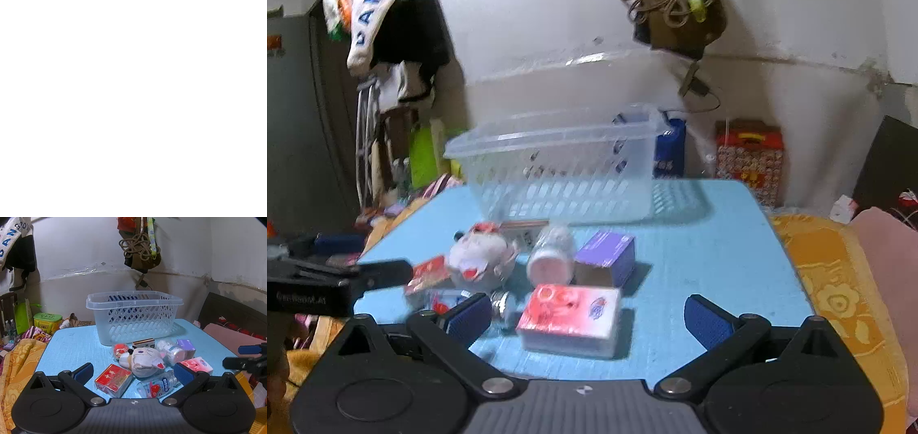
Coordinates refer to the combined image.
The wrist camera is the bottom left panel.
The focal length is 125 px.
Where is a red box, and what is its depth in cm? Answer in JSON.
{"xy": [113, 378], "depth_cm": 21.1}
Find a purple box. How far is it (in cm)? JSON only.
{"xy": [185, 346], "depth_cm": 28.4}
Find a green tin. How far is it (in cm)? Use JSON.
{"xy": [47, 321], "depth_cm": 85.8}
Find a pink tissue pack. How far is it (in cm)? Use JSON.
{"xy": [198, 364], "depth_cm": 23.6}
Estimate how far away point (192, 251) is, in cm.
97.6
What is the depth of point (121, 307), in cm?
28.0
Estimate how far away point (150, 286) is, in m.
1.064
